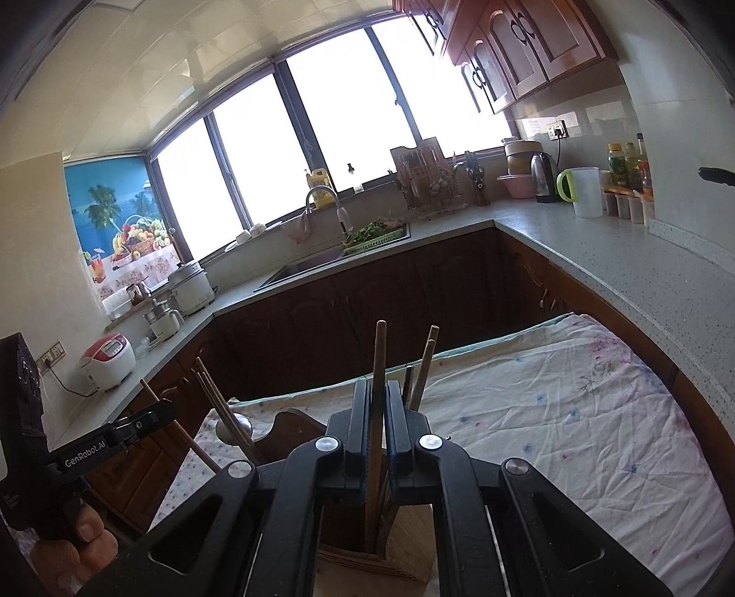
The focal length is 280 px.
please estimate depth for the spot at pixel (552, 241) -> Approximately 0.610 m
please estimate depth for the spot at pixel (190, 430) -> Approximately 0.989 m
please estimate depth for the spot at pixel (386, 236) -> Approximately 1.224 m
please estimate depth for the spot at pixel (282, 212) -> Approximately 1.829 m
please estimate depth for the spot at pixel (386, 300) -> Approximately 1.216 m
please estimate depth for the spot at pixel (293, 473) -> Approximately 0.063 m
camera to the spot at pixel (407, 238) distance pls -> Approximately 1.144 m
I need the actual distance from the spot at pixel (386, 300) to the spot at pixel (190, 430), not the on-screen one. -> Approximately 1.062 m
